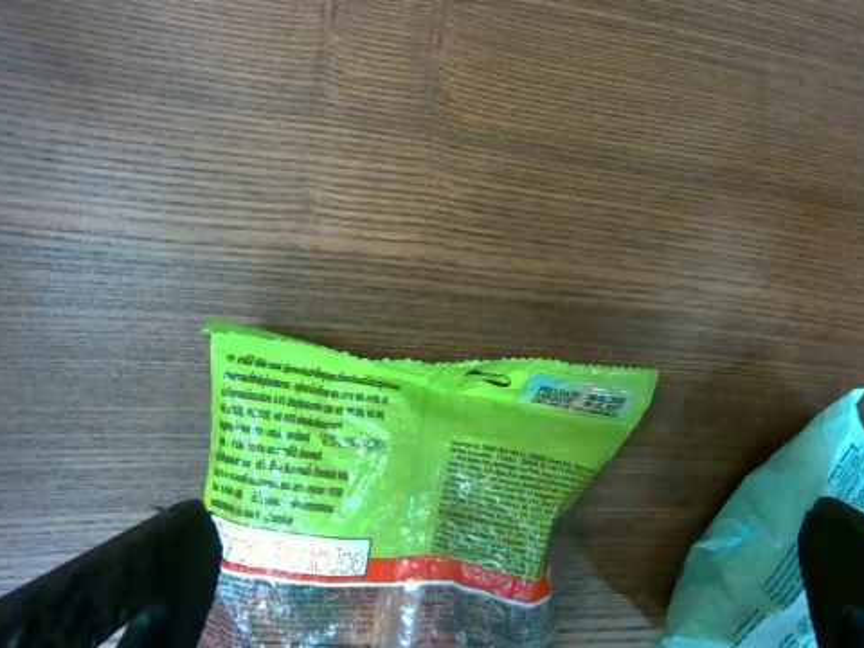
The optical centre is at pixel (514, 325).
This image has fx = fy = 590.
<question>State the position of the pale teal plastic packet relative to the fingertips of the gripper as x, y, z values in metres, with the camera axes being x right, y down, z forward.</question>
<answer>(0.083, 0.068, 0.118)</answer>
